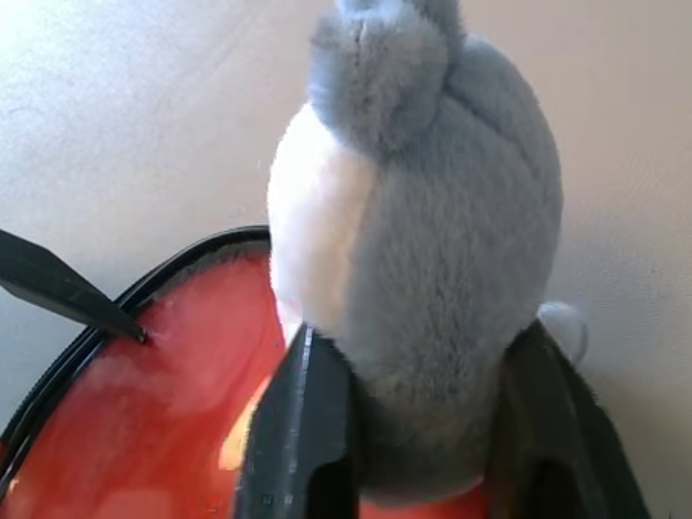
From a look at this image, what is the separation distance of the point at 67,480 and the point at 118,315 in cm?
5.6

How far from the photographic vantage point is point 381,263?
0.093 metres

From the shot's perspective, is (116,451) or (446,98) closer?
(446,98)

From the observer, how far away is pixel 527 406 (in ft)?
0.291

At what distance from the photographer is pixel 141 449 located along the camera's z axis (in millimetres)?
191

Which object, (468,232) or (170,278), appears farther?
(170,278)

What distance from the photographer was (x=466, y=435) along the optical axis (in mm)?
102

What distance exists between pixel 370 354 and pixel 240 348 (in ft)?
0.354

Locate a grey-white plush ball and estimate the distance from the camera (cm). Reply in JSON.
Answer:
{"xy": [422, 197], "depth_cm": 9.2}

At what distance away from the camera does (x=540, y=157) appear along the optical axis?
99mm

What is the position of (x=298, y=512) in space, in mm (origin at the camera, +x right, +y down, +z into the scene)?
(-6, 30, 72)

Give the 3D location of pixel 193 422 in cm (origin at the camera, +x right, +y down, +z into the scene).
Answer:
(-4.8, 5.1, 18.9)

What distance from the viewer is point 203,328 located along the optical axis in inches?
8.19

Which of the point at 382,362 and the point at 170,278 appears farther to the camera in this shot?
the point at 170,278

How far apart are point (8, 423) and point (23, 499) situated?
0.128 ft

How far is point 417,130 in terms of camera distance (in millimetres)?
92

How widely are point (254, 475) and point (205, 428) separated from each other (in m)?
0.115

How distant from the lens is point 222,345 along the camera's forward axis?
201mm
